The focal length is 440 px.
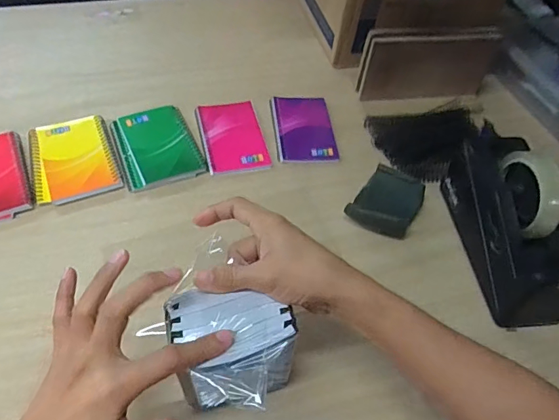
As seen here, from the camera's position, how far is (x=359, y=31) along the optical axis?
708mm

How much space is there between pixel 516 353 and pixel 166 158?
47.0 cm

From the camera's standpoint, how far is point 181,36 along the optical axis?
0.761 meters

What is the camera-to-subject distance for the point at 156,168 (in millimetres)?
574

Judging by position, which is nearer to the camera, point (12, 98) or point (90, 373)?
point (90, 373)

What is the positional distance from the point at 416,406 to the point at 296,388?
0.111 m

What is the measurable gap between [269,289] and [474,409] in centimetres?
16.3

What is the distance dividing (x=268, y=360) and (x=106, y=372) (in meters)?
0.104

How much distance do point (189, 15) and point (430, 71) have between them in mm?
427

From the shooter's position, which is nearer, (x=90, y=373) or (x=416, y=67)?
(x=90, y=373)

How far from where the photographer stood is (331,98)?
69.7cm

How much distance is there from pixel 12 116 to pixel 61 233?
22.7 cm

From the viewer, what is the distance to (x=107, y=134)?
59.6cm

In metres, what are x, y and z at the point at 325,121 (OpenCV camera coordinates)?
(0.068, -0.131, 0.656)

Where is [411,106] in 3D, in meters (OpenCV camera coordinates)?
(0.202, -0.158, 0.678)

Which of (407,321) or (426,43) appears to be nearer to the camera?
(407,321)

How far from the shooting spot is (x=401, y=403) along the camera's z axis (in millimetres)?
412

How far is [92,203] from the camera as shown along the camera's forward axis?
0.541 metres

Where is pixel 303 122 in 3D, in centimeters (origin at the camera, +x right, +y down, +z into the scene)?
(3.5, -12.8, 64.6)

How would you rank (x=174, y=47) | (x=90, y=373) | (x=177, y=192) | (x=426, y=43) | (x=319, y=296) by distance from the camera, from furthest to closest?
(x=174, y=47) > (x=426, y=43) > (x=177, y=192) > (x=319, y=296) > (x=90, y=373)

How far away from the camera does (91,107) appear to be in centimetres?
65.5

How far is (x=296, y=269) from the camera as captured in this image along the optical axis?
320 mm

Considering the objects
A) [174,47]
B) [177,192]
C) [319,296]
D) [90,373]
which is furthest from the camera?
[174,47]
